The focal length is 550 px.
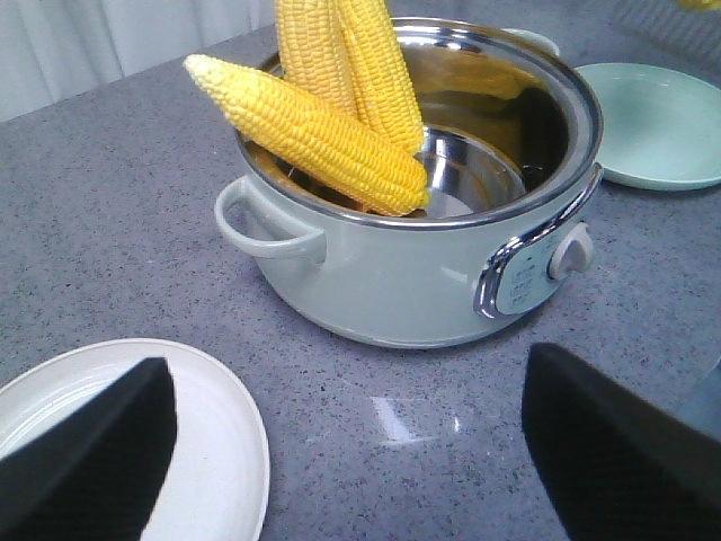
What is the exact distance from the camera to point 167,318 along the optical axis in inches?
16.72

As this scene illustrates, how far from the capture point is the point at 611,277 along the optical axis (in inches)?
17.31

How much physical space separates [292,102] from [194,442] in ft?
0.714

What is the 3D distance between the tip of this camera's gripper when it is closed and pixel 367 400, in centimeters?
26.4

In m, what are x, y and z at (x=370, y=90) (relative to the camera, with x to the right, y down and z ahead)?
(0.016, -0.113, 0.410)

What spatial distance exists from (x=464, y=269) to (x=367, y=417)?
0.123m

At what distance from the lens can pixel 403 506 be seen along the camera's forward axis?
32.7cm

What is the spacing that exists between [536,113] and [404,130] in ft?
0.312

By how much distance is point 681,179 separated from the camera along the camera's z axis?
0.491 metres

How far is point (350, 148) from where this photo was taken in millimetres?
352

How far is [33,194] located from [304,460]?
0.372 meters

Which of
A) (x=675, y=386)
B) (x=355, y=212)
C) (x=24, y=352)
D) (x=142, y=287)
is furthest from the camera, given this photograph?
(x=142, y=287)

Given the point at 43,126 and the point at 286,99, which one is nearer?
the point at 286,99

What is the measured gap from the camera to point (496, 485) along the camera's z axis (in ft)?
1.098

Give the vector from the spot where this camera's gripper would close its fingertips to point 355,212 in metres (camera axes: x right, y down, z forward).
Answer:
(0.004, -0.048, 0.185)

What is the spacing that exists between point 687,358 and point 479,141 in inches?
8.65

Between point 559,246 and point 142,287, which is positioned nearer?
point 559,246

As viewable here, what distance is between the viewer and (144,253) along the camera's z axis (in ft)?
1.550

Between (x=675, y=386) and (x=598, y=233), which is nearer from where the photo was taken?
(x=675, y=386)

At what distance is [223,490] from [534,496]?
18.2 cm

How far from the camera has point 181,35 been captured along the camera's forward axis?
0.690 metres

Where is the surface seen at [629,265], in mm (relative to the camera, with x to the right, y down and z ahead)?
(225, 17, 449)

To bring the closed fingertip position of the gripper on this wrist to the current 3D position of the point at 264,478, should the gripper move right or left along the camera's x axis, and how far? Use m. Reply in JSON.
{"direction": "left", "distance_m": 0.047}

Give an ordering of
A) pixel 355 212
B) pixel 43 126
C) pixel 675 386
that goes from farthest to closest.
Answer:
pixel 43 126 > pixel 675 386 > pixel 355 212

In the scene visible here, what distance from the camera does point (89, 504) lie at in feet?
0.276

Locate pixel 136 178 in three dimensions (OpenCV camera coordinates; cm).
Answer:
(-20.4, -6.4, 54.1)

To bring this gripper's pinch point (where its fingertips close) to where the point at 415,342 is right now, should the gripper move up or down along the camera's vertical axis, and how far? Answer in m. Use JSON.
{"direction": "down", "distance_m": 0.033}
